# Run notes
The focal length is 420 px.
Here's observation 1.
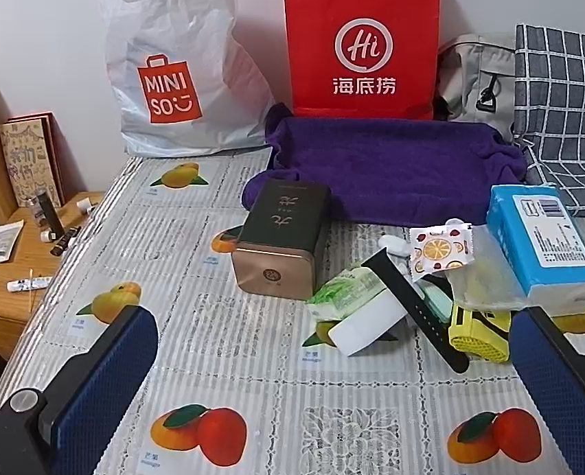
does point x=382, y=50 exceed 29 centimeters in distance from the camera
yes
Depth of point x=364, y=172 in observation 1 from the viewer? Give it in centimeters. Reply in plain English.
Depth: 58 centimeters.
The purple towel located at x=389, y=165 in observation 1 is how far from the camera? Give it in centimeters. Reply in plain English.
It's roughly 60 centimeters from the lens.
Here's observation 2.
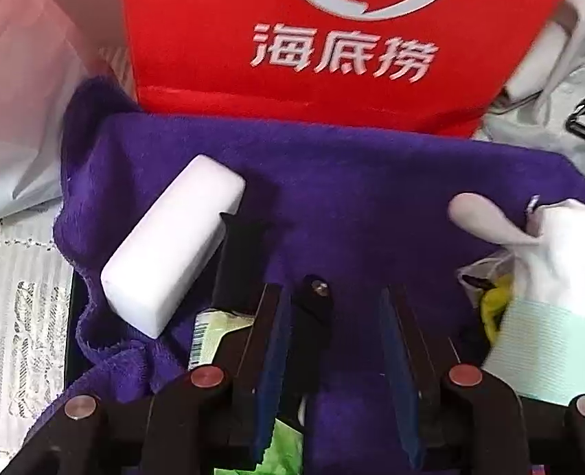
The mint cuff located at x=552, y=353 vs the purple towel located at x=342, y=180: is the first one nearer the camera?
yes
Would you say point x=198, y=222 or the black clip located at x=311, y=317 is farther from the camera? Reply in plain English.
The black clip located at x=311, y=317 is further away.
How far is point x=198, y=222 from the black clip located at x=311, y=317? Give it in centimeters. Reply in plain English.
Roughly 8 centimeters in a straight line.
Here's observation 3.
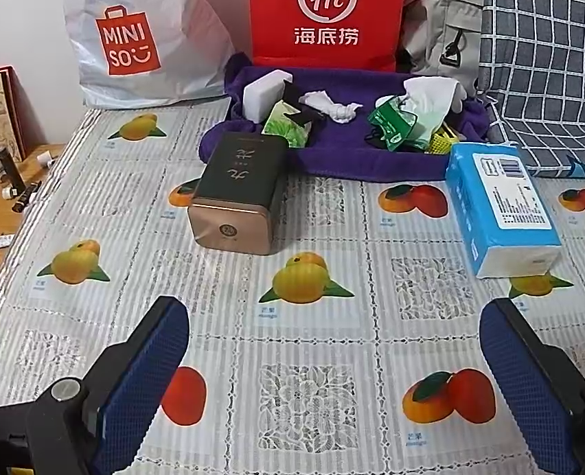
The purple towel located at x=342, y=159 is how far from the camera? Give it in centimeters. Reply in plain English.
Depth: 48 centimeters.
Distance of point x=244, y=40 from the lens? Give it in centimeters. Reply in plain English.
The camera is 69 centimeters from point x=244, y=40.
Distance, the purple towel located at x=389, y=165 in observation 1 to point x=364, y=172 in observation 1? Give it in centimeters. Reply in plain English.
About 4 centimeters apart.
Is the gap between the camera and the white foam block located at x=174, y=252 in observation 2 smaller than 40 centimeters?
yes
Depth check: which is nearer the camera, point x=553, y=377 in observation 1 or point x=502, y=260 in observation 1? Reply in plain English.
Going with point x=553, y=377 in observation 1.
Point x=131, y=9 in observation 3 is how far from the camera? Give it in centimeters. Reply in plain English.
About 46 centimeters.
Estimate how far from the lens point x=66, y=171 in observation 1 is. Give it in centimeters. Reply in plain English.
Approximately 90 centimeters.
